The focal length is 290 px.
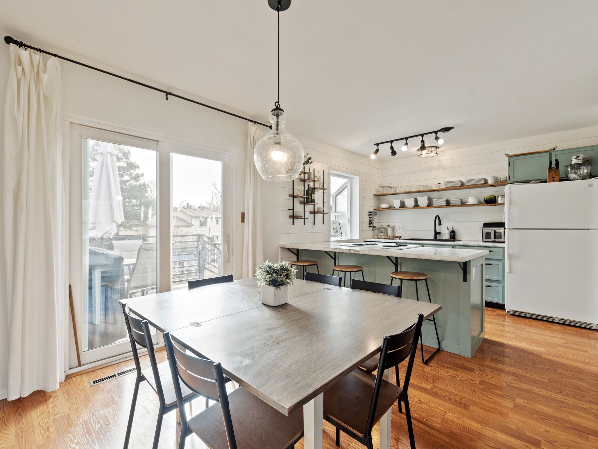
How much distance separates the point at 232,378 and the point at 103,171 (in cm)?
236

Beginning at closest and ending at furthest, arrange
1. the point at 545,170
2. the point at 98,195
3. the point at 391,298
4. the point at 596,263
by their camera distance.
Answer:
1. the point at 391,298
2. the point at 98,195
3. the point at 596,263
4. the point at 545,170

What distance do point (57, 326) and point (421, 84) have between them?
3.63m

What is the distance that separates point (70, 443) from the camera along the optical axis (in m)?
1.68

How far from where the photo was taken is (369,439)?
3.81 feet

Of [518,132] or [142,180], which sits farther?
[518,132]

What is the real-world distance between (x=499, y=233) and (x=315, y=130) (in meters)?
3.14

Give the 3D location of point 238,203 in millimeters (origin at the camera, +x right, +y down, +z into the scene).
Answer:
(-712, -251, 3464)

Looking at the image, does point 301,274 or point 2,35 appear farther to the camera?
point 301,274

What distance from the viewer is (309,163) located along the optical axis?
4081 mm

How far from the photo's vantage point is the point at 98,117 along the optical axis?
2445 mm

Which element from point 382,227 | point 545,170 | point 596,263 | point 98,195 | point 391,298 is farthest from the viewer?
point 382,227

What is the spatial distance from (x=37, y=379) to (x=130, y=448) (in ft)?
3.61

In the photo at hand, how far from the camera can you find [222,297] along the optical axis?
2.01 metres

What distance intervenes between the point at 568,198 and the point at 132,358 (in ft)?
16.3

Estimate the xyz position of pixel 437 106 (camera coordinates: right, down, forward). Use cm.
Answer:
(153, -130, 324)

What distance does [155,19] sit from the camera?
1915 mm

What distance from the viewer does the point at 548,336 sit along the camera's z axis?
10.5ft

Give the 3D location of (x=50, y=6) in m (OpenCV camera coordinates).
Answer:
(-1.52, -1.33, 1.80)

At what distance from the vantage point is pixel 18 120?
2.03 metres

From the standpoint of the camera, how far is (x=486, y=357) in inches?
106

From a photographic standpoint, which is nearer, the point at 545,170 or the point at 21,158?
the point at 21,158

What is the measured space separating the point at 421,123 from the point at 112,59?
3.39 m
